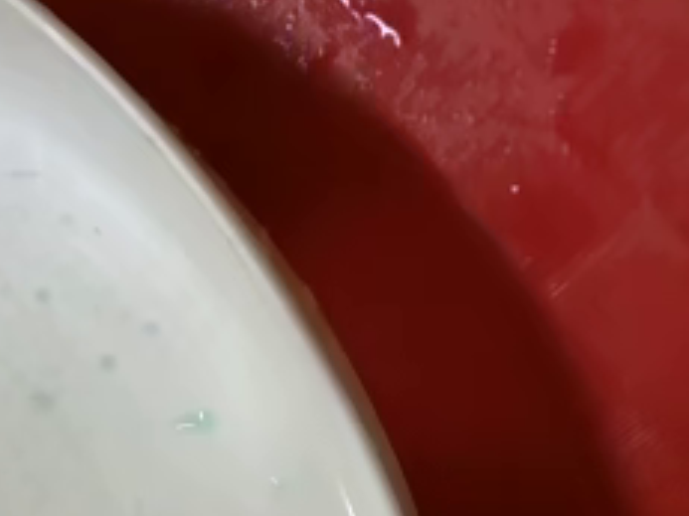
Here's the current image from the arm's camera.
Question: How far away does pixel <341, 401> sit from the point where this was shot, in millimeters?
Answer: 93 millimeters.

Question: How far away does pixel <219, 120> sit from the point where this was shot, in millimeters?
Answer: 103 millimeters.

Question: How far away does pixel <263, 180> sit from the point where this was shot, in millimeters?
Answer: 101 millimeters.

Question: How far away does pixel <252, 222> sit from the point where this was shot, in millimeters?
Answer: 99 millimeters.

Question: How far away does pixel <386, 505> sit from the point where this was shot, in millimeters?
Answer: 92 millimeters.

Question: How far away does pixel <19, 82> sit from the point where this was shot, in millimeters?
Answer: 104 millimeters.

